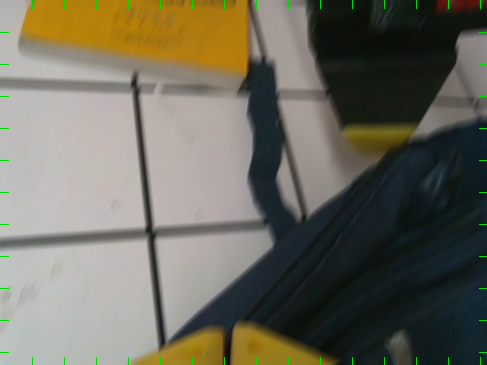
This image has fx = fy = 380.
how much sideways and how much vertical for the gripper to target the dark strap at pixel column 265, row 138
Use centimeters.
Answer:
right by 3.2 / up by 0.1
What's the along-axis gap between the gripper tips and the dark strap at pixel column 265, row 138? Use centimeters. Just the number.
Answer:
18.6
